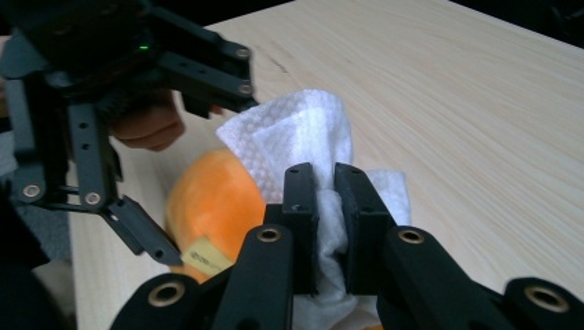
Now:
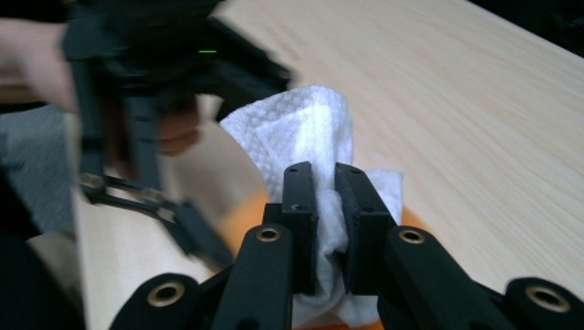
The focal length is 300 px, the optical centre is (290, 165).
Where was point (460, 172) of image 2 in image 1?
[456, 170]
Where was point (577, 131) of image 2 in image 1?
[578, 120]
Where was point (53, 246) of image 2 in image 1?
[56, 275]
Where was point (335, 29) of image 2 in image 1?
[323, 40]
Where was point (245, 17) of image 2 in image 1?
[236, 36]
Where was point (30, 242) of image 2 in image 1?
[36, 271]
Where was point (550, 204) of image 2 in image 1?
[553, 196]
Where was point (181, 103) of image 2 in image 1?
moved
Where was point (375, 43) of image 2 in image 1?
[364, 50]
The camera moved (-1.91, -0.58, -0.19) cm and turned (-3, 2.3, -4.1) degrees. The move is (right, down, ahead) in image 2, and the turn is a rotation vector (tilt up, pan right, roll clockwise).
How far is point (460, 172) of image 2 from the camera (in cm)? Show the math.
Match in image 1: (456, 170)
Lens distortion: small
Without the rotation = (456, 170) rotated by (3, -2.3, 4.1) degrees = (440, 166)
Disparity in x = 440 − 460 = -20 px
Pixels from centre = 440 − 290 = 150 px
Depth = (focal length × move right − pixels from centre × move ahead) / disparity = (300 × (-1.91) − 150 × (-0.19)) / (-20) = (-573 − (-28.5)) / (-20) = -544.5 / (-20) = 27.2 cm
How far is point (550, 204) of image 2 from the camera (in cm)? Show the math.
Match in image 1: (553, 196)
Lens distortion: small
Without the rotation = (553, 196) rotated by (3, -2.3, 4.1) degrees = (529, 197)
Disparity in x = 529 − 550 = -21 px
Pixels from centre = 529 − 290 = 239 px
Depth = (focal length × move right − pixels from centre × move ahead) / disparity = (300 × (-1.91) − 239 × (-0.19)) / (-21) = (-573 − (-45.41)) / (-21) = -527.59 / (-21) = 25.1 cm
